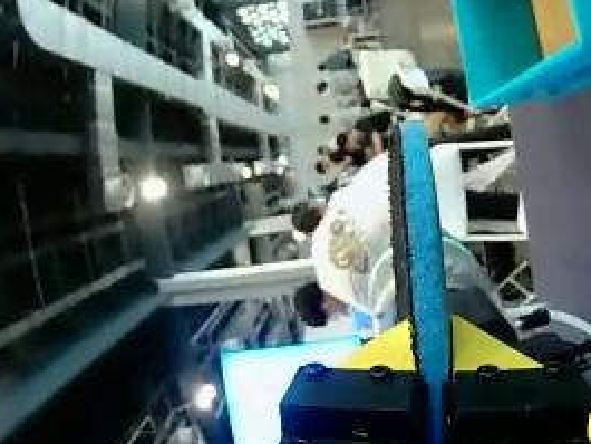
I want to know how far the point at column 279, row 199 is from the camera. I need it in metres. 8.28m.
Please tell me the depth of the point at column 97, row 179 as seen from the camera. I need it in metres. 6.57m.
Need the farther of the point at column 56, row 105 and the point at column 152, row 123 from the camera. The point at column 152, row 123.
Can you measure the point at column 56, row 105 to the point at column 246, row 123 in metres? 3.50m.
What's the 3D distance the point at column 152, row 123 to the point at column 97, row 179 in metres? 1.53m.
dist the point at column 63, row 206 to the point at column 63, row 268 in metres? 0.81m.
